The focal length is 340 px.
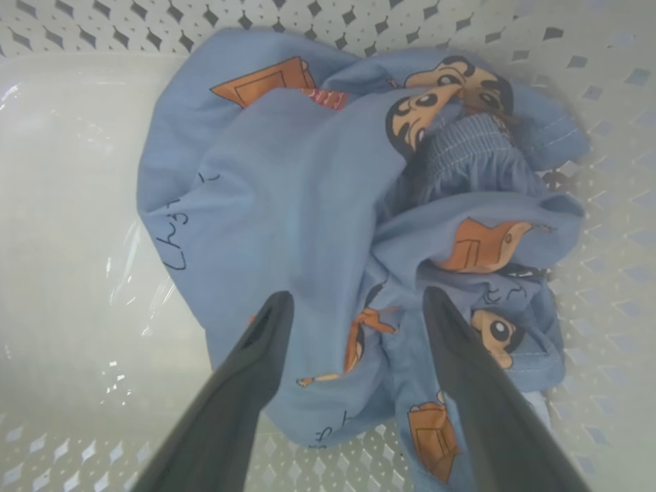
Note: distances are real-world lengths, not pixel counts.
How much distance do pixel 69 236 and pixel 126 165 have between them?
4.8 centimetres

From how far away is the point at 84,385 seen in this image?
0.213 meters

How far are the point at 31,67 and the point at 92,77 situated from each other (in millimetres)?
25

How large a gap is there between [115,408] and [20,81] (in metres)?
0.187

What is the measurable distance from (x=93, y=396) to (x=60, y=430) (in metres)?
0.026

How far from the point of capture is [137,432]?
22.1 centimetres

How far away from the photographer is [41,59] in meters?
0.170

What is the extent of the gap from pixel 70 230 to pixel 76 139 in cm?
4.9

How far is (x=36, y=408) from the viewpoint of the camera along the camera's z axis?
0.209 m

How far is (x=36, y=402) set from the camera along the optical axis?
0.686 feet

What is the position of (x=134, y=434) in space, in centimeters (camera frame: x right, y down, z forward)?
(-11.9, 11.7, 22.0)

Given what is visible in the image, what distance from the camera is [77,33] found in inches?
6.73

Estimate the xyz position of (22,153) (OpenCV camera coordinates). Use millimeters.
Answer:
(-151, -46, 176)

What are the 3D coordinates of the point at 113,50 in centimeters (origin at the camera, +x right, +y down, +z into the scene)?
(-11.1, -10.2, 18.0)

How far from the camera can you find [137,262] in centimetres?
20.3

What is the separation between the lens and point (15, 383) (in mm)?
205

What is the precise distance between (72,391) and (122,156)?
14.2cm

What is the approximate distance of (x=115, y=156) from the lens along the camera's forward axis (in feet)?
0.633
